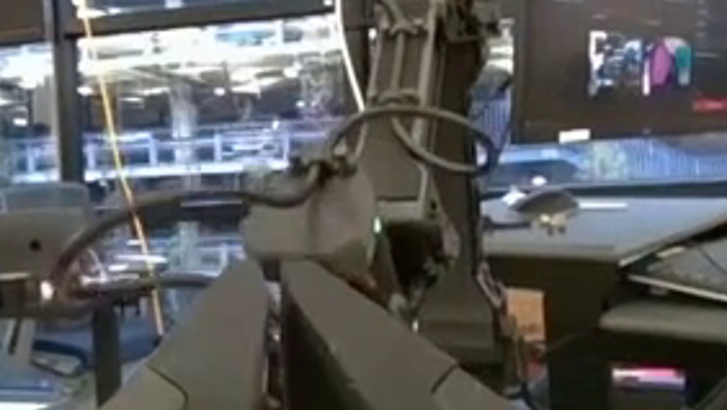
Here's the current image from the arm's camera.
Report the depth value at the spot at 292,351.
Options: 46 mm | 23 mm | 11 mm | 93 mm
Answer: 93 mm
What is the depth value of the spot at 640,127?
Options: 613 mm | 179 mm | 1134 mm | 331 mm
Answer: 1134 mm
Which one is less deep in the scene, the spot at 256,233 or the spot at 158,119?
Options: the spot at 158,119 | the spot at 256,233
Answer: the spot at 256,233
Next: the spot at 21,346 or the spot at 705,339, which is closer to the camera?
Options: the spot at 705,339 | the spot at 21,346
Answer: the spot at 705,339
Can you tell how far the spot at 568,112 is from the camera?
Options: 2199 mm | 1024 mm | 4726 mm
Answer: 1024 mm
Now find how far the spot at 256,233 is from the spot at 640,127.
Options: 836 mm | 509 mm
Answer: 836 mm
